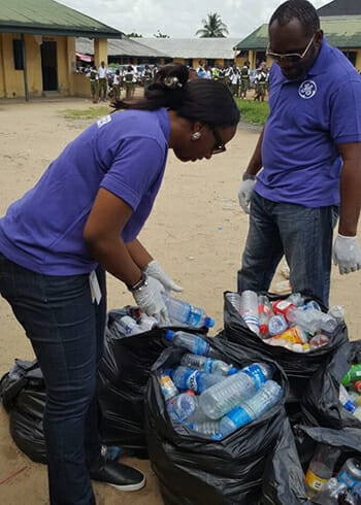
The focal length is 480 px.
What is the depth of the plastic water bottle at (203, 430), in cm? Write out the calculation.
Edges: (189, 427), (218, 429)
True size ≈ 11.9 cm
Apparent size = √((218 − 189)² + (429 − 427)²) = 29 px
Distance = focal length × true size ÷ apparent size = 480 × 11.9 ÷ 29 = 197.0 cm
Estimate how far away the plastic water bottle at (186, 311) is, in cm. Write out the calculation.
Edges: (165, 305), (214, 325)
True size ≈ 27.2 cm
Apparent size = √((214 − 165)² + (325 − 305)²) = 53 px
Distance = focal length × true size ÷ apparent size = 480 × 27.2 ÷ 53 = 246.3 cm
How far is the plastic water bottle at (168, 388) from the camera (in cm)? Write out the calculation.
Edges: (161, 374), (173, 398)
True size ≈ 11.6 cm
Apparent size = √((173 − 161)² + (398 − 374)²) = 27 px
Distance = focal length × true size ÷ apparent size = 480 × 11.6 ÷ 27 = 206.2 cm
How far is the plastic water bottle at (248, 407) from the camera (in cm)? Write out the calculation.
Edges: (220, 435), (280, 385)
True size ≈ 31.2 cm
Apparent size = √((280 − 220)² + (435 − 385)²) = 78 px
Distance = focal length × true size ÷ apparent size = 480 × 31.2 ÷ 78 = 192.0 cm
